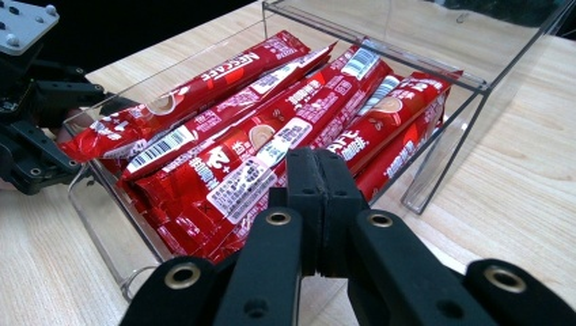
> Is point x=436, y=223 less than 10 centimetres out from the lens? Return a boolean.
False
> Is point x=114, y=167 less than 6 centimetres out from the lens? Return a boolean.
False
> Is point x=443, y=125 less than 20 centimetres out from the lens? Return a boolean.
True
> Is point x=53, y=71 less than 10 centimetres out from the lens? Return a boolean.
False
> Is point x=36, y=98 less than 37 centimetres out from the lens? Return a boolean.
True
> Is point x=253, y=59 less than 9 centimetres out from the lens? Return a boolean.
False
